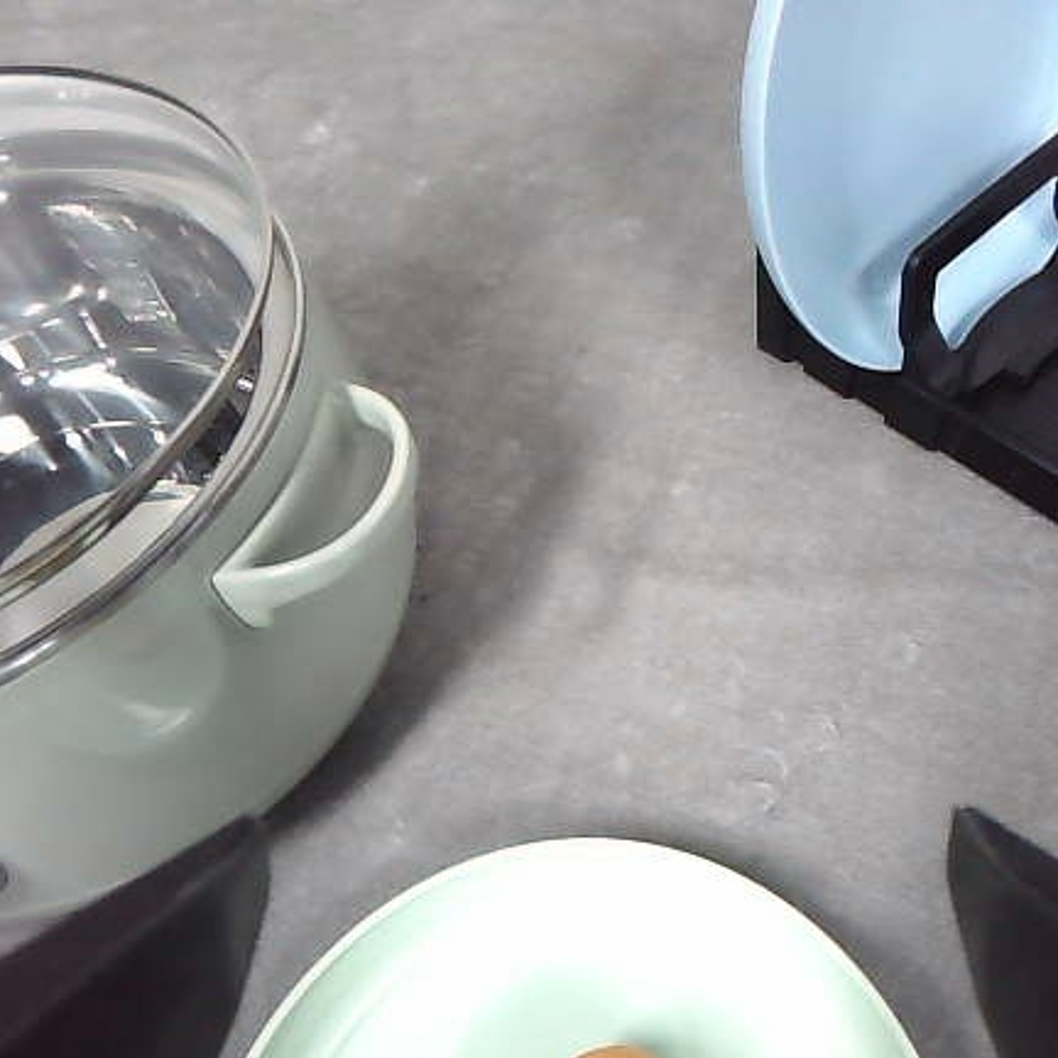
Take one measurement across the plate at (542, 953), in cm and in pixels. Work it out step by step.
True size ≈ 16.9 cm
Edge pixels: (280, 1007), (887, 1007)
Size in the image = 887 - 280 = 607 px
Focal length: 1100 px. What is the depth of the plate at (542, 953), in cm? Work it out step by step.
Distance from the camera = focal length * true size / size in the image = 1100 * 16.9 / 607 = 30.6 cm
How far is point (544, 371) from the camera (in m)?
0.485
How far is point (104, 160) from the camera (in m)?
0.366
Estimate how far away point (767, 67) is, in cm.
32.9
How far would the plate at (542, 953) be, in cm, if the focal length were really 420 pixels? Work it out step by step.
Distance from the camera = focal length * true size / size in the image = 420 * 16.9 / 607 = 11.7 cm
